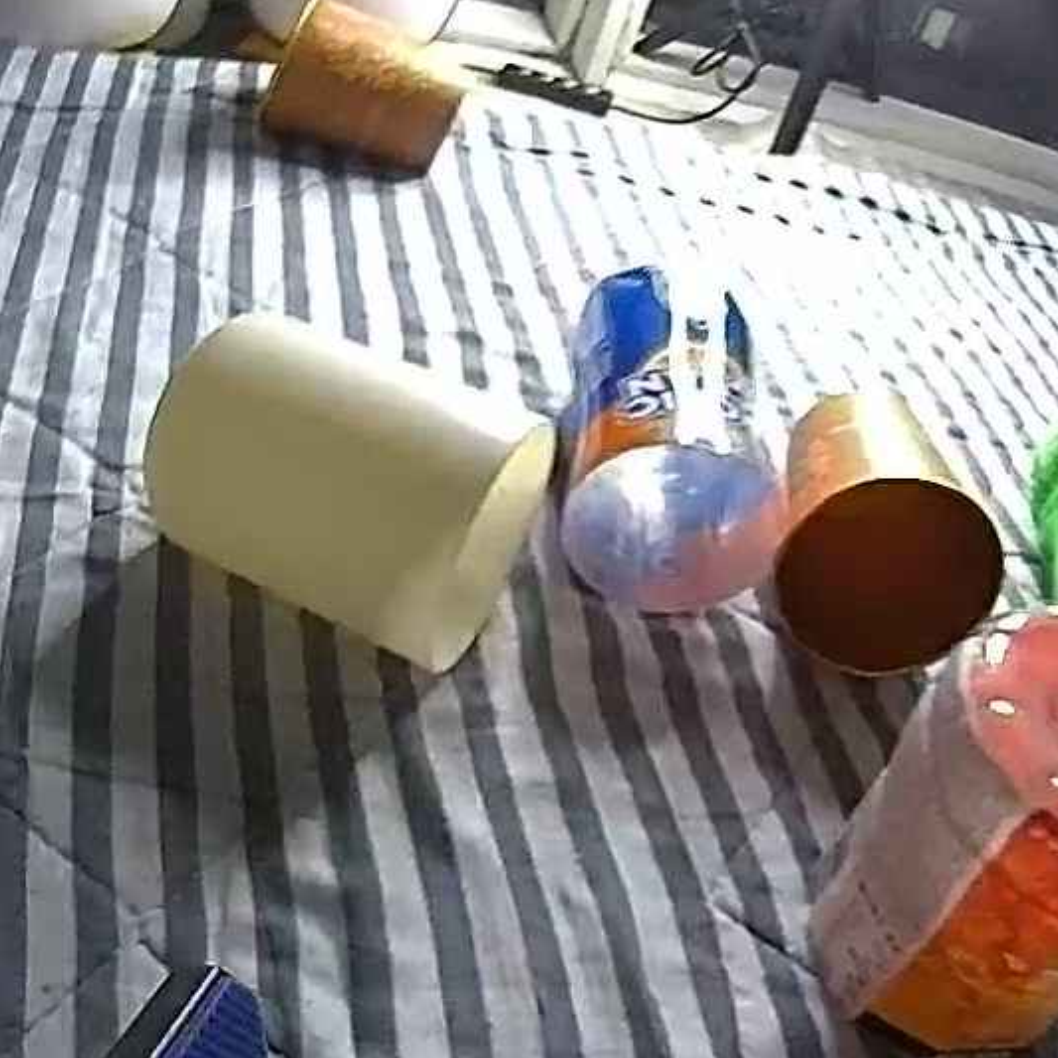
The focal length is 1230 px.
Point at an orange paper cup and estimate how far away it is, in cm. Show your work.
Location: (890, 568)
Edges: (774, 607), (953, 475)
Span in pixels = sqrt((953 - 774)**2 + (607 - 475)**2) = 222 px
Actual span ~ 7.2 cm
Distance = focal length * actual span / span in pixels = 1230 * 7.2 / 222 = 39.9 cm
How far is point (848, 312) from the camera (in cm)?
57.8
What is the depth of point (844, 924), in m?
0.304
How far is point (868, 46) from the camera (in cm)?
79.8
